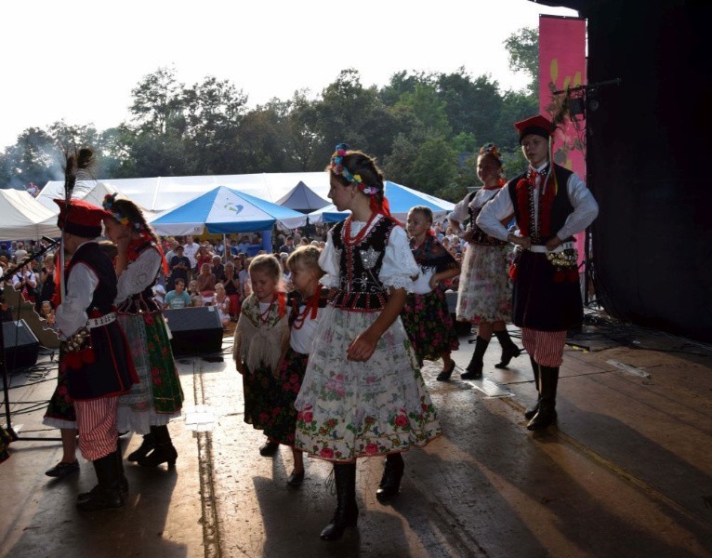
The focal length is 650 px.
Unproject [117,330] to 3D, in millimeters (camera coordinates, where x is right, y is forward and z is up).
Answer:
(-1336, 3652, -289)

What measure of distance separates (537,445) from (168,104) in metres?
53.4

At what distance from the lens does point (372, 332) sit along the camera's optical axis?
292 centimetres

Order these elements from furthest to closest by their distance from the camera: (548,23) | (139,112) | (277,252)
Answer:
1. (139,112)
2. (277,252)
3. (548,23)

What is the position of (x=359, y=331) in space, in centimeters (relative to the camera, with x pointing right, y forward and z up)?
(2, 306, -25)

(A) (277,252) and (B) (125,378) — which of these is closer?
(B) (125,378)

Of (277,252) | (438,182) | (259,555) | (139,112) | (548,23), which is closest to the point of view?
(259,555)

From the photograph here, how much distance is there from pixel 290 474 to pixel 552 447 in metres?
1.64

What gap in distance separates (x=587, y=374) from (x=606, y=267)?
2.69 m

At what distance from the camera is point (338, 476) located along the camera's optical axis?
311 centimetres

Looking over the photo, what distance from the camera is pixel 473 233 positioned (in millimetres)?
5680

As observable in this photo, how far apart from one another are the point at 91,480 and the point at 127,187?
20.2 meters

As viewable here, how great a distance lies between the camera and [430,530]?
312 centimetres

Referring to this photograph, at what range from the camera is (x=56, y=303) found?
357 centimetres

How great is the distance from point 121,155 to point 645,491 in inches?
1745

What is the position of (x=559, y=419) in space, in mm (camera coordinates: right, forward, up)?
(1426, 4578, -989)

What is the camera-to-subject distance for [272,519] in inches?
130

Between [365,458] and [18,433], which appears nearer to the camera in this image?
[365,458]

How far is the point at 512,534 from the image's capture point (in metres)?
3.05

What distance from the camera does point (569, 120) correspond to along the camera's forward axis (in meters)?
8.24

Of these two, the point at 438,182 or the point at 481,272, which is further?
the point at 438,182

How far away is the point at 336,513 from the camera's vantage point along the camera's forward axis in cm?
310

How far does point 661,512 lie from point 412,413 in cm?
132
